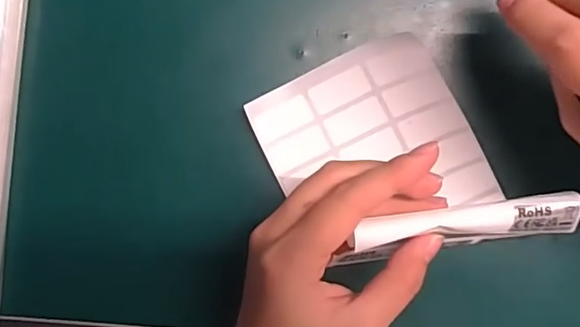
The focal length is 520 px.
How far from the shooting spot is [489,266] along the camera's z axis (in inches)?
11.62

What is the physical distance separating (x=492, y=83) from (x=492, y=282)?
108mm

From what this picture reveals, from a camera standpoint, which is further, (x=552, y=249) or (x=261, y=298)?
(x=552, y=249)

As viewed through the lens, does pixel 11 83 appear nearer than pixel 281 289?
No

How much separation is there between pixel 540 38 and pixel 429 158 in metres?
0.062

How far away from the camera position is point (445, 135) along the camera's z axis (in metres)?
0.283

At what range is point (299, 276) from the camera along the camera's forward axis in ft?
0.723

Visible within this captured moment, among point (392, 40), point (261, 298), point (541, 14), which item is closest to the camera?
point (541, 14)

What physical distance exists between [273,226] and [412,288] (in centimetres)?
6.7

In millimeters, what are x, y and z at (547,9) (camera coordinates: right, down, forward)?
(99, -60, 209)

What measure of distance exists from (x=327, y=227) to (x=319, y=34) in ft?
0.405

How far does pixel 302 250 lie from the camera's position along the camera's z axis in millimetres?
219

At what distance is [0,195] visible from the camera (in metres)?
0.299

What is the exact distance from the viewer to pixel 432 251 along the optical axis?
0.792 ft

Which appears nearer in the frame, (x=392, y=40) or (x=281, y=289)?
(x=281, y=289)

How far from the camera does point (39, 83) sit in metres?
0.309

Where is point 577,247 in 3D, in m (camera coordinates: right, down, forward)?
(0.150, 0.044, 0.287)

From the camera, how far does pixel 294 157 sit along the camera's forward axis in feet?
0.961

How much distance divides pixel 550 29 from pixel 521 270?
0.142 metres

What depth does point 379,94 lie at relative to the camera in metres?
0.285

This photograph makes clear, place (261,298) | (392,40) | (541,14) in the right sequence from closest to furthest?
(541,14), (261,298), (392,40)

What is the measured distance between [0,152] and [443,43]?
0.260m

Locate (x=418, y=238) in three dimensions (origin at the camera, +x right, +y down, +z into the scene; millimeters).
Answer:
(56, 33, 238)
